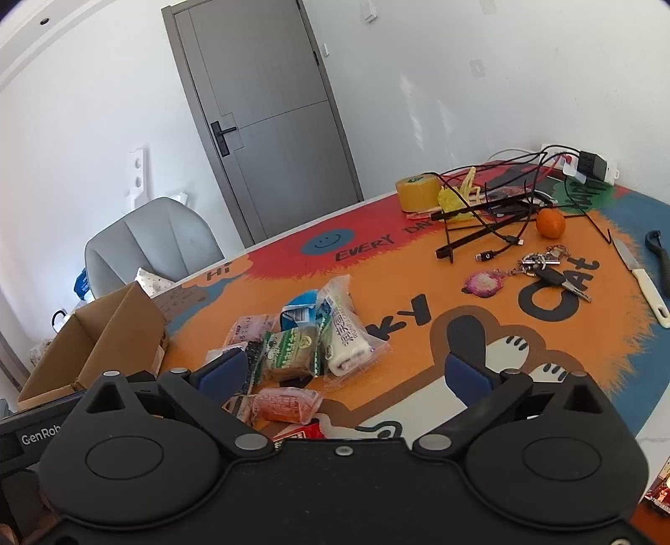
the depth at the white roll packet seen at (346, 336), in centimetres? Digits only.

25.8

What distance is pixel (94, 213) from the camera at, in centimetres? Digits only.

152.1

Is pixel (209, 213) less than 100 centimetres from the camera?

Nope

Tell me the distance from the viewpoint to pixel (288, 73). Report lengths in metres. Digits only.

1.616

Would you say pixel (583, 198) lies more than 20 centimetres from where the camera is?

Yep

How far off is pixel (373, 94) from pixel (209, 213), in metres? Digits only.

1.214

